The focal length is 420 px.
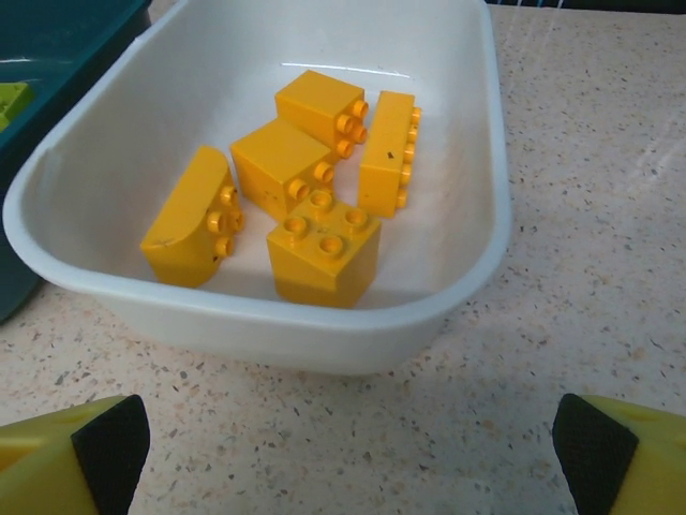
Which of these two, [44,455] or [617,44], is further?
[617,44]

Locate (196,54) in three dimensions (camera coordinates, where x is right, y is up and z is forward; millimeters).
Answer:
(-82, 116, 232)

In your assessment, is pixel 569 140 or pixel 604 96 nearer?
pixel 569 140

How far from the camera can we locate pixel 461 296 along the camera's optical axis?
4.37 inches

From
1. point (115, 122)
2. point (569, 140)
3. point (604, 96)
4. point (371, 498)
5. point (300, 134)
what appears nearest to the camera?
point (371, 498)

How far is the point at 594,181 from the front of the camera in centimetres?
23.8

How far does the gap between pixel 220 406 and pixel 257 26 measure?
0.770 feet

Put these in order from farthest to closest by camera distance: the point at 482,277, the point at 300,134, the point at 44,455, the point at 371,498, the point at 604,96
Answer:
the point at 604,96 → the point at 300,134 → the point at 371,498 → the point at 482,277 → the point at 44,455

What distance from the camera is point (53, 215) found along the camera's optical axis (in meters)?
0.141

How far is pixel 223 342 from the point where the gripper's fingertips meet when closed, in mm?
63

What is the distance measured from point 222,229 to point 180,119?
3.23 inches

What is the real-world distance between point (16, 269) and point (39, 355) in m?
0.038

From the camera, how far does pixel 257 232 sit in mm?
206

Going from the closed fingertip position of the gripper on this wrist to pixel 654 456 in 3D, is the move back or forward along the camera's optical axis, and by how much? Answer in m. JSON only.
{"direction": "back", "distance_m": 0.028}

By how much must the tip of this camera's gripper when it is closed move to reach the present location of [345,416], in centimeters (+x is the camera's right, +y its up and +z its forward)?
(-0.1, -2.3, 6.3)

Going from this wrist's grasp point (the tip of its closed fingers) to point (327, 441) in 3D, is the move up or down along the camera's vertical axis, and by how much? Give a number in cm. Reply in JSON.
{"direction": "down", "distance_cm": 3.0}

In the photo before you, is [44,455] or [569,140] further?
[569,140]

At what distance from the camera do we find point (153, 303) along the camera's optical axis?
0.110 metres

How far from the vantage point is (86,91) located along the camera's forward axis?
0.572ft

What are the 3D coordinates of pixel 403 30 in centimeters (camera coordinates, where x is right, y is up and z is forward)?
(3.8, 14.8, 26.7)

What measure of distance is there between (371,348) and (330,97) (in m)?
0.150

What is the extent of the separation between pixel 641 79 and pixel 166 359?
0.368m

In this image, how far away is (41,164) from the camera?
141mm

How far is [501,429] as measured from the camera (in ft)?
0.506

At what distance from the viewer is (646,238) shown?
21.2 centimetres

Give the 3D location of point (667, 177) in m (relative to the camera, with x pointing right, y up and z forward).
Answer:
(0.188, 0.049, 0.242)

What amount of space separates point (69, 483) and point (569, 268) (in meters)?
0.205
